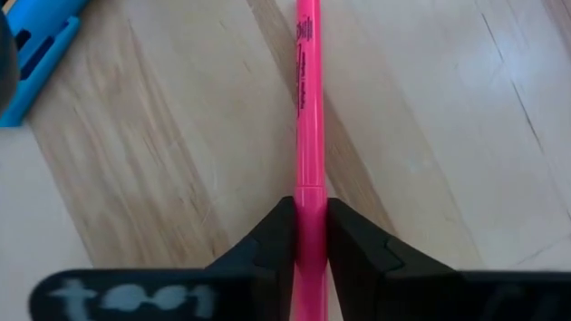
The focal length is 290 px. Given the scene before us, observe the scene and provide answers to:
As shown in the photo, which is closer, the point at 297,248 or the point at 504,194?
the point at 297,248

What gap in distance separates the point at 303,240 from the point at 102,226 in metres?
0.07

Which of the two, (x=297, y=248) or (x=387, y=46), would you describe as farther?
(x=387, y=46)

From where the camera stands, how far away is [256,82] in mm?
107

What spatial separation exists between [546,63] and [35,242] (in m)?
0.20

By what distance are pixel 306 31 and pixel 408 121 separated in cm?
5.1

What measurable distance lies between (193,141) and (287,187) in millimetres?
37

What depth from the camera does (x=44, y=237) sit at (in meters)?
0.10

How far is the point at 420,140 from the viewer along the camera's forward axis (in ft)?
0.37

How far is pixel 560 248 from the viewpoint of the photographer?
118 mm

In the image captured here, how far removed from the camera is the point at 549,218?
0.386 feet

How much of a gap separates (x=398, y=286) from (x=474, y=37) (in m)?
0.11

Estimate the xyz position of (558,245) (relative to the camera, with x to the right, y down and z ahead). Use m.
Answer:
(0.111, 0.035, 0.118)

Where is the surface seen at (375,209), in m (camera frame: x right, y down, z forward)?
(0.034, 0.018, 0.110)

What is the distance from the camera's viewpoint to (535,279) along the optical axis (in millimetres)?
35

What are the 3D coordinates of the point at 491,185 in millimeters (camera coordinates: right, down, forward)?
(82, 10, 115)

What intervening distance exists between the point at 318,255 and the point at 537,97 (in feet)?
0.37

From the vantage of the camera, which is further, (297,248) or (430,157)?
(430,157)

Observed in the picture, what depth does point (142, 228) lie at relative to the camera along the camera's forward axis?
10.1cm

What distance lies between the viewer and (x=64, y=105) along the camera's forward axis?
0.328ft

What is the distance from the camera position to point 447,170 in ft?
0.37
